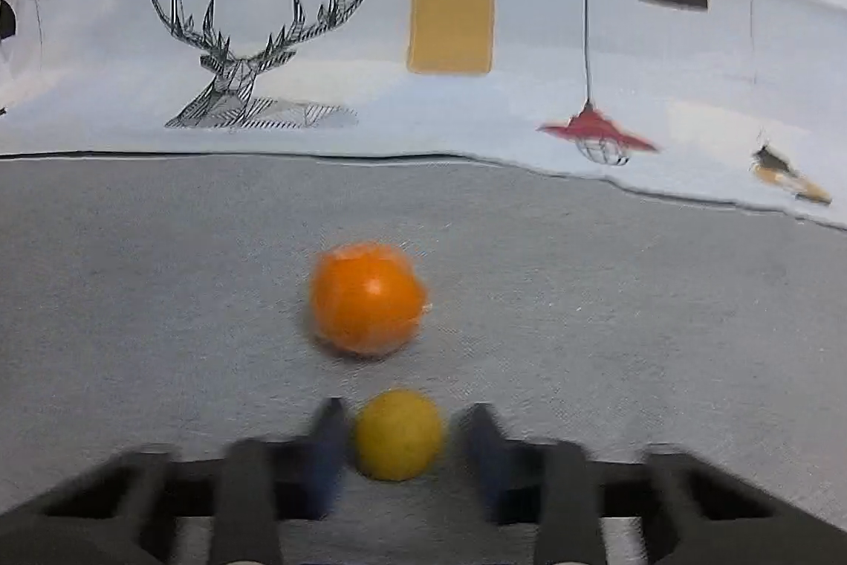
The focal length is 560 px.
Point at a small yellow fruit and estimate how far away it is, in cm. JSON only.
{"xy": [398, 434], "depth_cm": 14.5}
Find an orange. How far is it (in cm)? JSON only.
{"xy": [368, 299], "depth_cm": 17.1}
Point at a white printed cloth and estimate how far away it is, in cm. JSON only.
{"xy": [414, 33], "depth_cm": 36.9}
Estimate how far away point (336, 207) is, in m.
0.251
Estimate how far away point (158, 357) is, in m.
0.179
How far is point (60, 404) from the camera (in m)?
0.159
